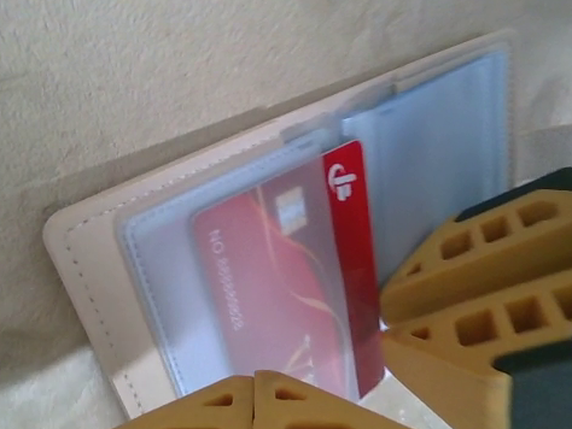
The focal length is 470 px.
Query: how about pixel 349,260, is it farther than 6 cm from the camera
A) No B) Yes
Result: B
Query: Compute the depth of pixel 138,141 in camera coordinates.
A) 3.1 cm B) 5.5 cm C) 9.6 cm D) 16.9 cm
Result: C
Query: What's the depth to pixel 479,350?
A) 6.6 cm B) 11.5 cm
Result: B
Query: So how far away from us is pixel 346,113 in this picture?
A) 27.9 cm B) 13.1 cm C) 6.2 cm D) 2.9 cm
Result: B
